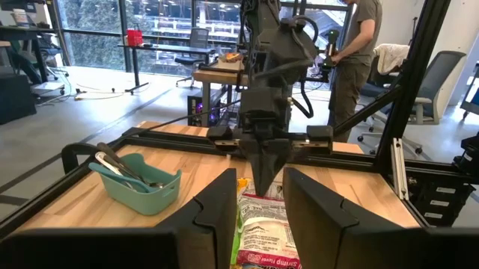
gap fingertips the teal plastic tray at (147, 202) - 14.9 in
